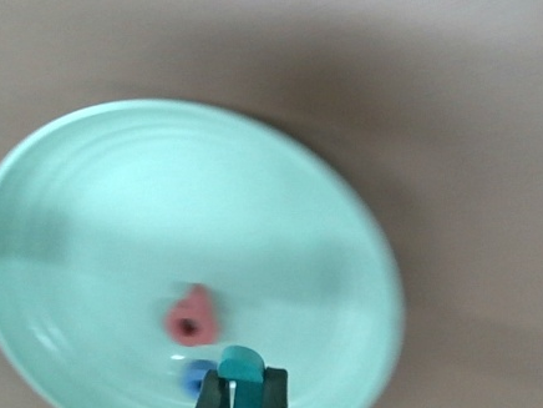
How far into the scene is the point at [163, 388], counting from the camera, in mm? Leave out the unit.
265
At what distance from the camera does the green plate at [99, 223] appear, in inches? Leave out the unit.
9.1
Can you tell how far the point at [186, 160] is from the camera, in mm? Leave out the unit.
211
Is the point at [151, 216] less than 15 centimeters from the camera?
Nope
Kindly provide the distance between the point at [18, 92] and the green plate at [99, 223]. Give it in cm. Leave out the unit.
6.8
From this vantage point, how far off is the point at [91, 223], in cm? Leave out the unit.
23.2
